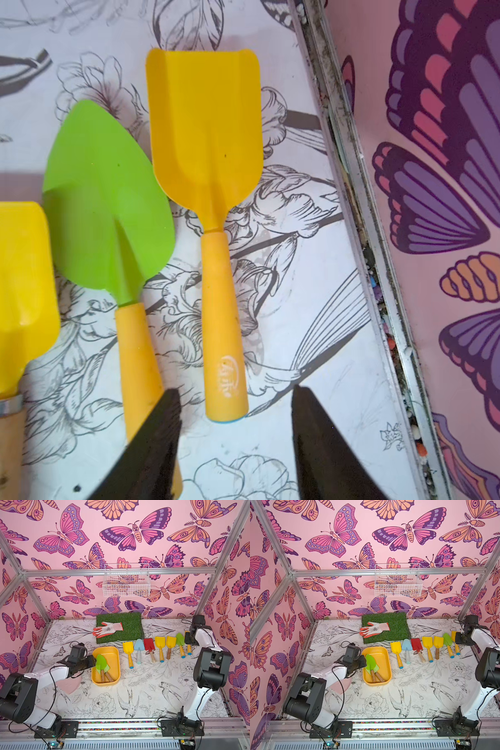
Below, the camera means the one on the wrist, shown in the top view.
Measure the sideways offset of the yellow shovel at (203,130) from the jaws. A rough figure will do.
Answer: Left 0.02 m
How far does the hand have to reach forward to get level with the yellow shovel at (203,130)? A rough figure will do.
Answer: 0.12 m
I'm the arm. In my wrist camera, how far is the yellow shovel at (203,130) above or below where I'm pointing? A rough figure will do.
Answer: Up 0.07 m
